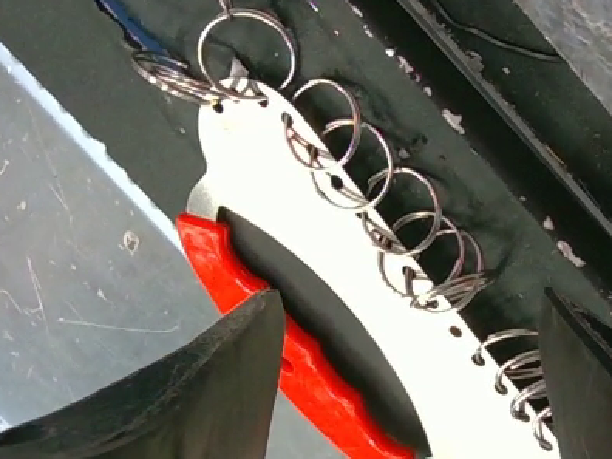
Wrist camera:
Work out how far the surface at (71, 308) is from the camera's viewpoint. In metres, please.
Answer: 0.330 m.
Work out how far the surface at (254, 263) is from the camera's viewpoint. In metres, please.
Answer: 0.218 m.
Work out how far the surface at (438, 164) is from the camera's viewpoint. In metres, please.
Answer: 0.159 m.
